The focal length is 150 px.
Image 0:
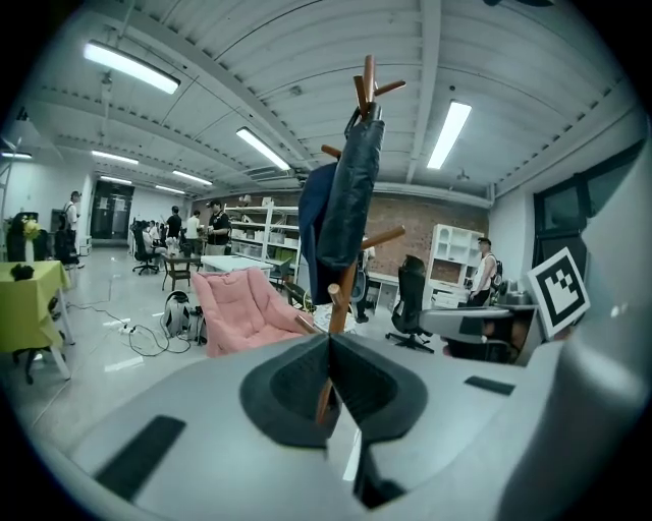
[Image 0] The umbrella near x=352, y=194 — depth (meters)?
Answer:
Approximately 0.20 metres
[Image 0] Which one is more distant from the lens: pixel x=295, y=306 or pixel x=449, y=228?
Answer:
Pixel x=449, y=228
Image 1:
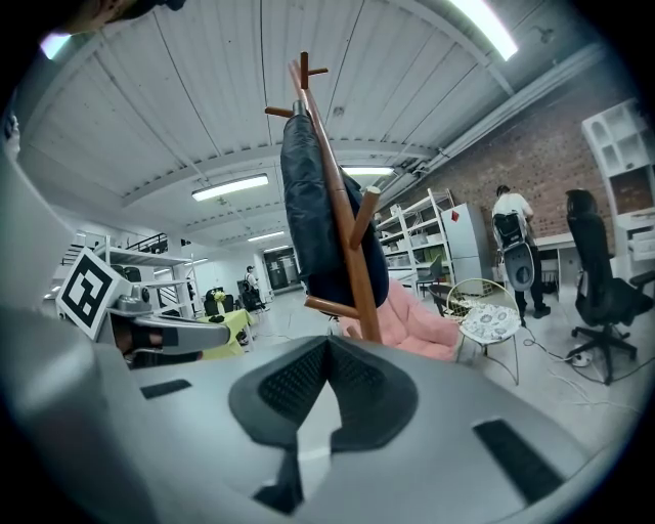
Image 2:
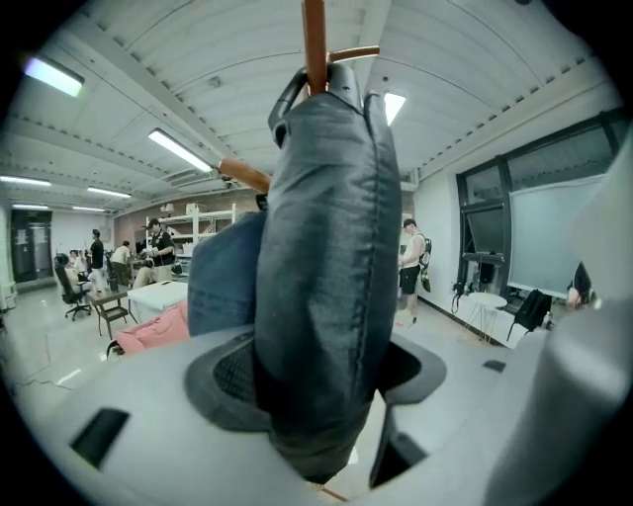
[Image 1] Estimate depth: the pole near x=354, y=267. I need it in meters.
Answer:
Approximately 0.21 metres
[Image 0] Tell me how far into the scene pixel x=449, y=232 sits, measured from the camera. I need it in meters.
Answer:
Approximately 2.36 metres
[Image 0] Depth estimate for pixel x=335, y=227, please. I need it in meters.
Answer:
Approximately 0.21 metres
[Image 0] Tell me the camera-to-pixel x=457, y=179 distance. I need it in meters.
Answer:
Approximately 2.09 metres
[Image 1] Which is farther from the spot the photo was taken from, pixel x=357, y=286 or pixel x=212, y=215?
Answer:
Pixel x=212, y=215
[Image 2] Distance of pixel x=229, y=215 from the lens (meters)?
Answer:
Approximately 2.55 metres
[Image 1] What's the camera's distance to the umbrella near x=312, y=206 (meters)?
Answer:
Approximately 0.21 metres
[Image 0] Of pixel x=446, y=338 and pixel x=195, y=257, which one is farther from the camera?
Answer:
Pixel x=195, y=257
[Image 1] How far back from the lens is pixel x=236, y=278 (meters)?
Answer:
Approximately 3.71 metres
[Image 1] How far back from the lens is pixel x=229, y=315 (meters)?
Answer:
Approximately 1.56 metres
